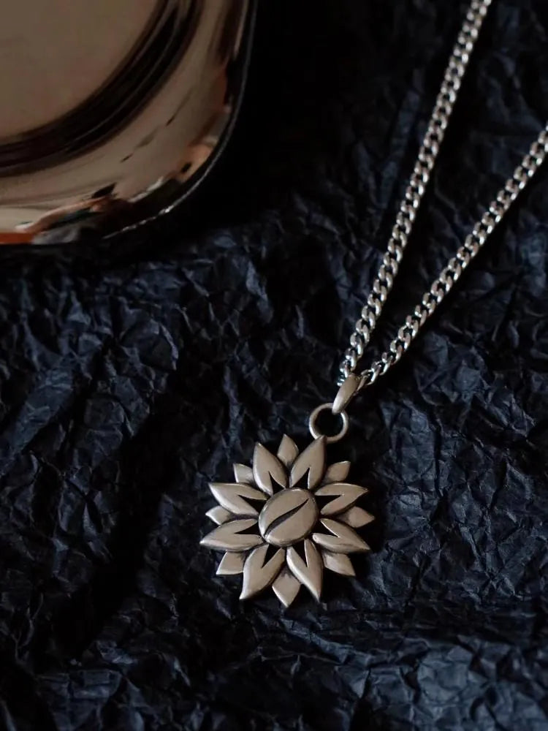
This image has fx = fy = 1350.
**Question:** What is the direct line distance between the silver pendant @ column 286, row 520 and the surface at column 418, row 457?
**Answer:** Best guess: 2.1 cm.

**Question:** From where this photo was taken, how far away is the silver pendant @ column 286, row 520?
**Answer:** About 19.1 cm.

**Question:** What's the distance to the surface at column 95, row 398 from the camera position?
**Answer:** 20.0 cm.

